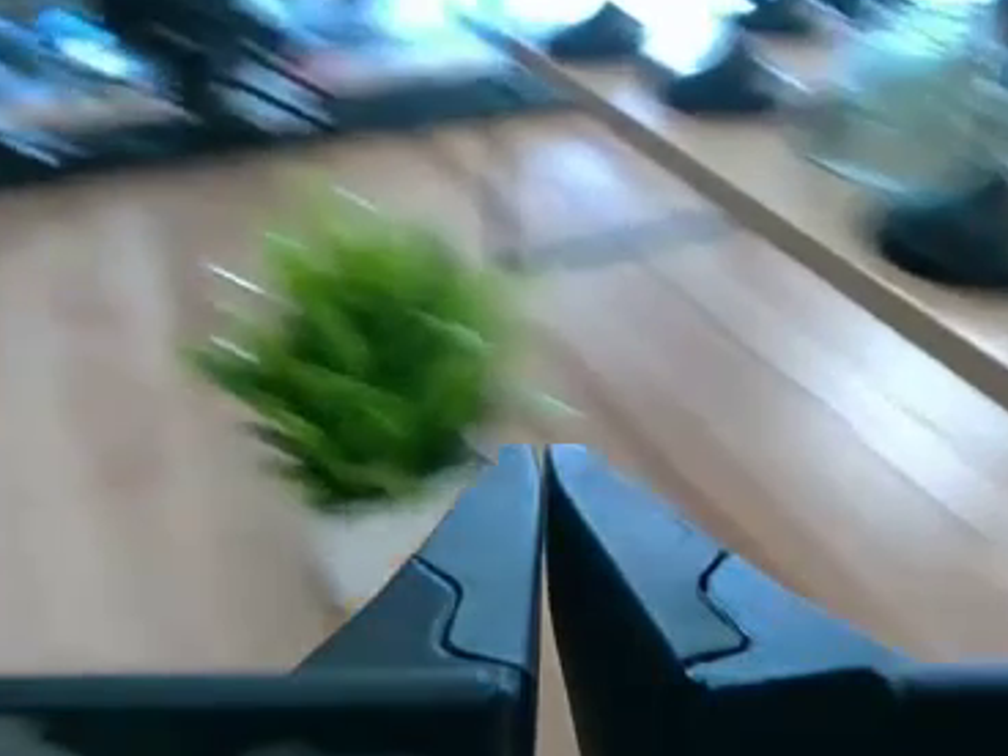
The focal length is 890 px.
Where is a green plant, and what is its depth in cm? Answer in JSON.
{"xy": [362, 362], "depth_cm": 27.7}
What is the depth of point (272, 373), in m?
0.281
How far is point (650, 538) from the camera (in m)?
0.079
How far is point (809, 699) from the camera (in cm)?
4.6
